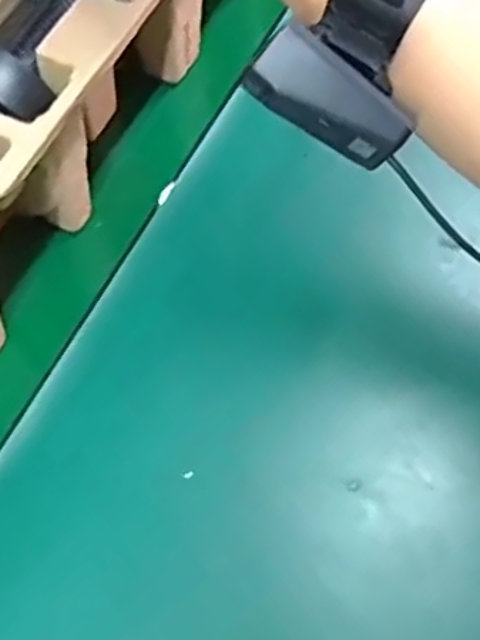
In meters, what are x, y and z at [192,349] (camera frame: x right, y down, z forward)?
(-0.026, 0.017, 0.482)

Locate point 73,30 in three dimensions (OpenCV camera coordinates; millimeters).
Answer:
(-81, -142, 412)

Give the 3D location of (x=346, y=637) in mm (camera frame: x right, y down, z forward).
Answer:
(56, 165, 446)

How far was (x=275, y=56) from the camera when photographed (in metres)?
0.347

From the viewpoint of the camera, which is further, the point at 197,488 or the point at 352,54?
the point at 197,488

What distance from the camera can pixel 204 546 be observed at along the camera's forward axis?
1.509 feet

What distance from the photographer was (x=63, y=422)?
0.456m

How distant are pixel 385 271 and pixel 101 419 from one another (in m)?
0.177

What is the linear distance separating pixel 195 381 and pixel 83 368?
0.207ft

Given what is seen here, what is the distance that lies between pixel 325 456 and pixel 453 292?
0.379 ft

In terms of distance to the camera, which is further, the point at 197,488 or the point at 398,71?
the point at 197,488

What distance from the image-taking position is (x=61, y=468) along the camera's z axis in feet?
1.475

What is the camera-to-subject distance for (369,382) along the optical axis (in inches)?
18.86

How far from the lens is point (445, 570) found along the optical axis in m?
0.452

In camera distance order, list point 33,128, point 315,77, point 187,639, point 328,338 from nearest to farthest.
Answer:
point 315,77 < point 33,128 < point 187,639 < point 328,338

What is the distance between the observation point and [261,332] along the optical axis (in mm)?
485

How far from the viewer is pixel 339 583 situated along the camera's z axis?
1.499 feet

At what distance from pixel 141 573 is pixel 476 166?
0.867 feet

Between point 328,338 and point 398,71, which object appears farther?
point 328,338

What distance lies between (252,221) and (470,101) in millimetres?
169

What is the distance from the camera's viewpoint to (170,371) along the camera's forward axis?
1.572ft

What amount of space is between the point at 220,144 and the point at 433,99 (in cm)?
15.5

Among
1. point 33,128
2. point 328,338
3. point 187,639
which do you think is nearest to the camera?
point 33,128
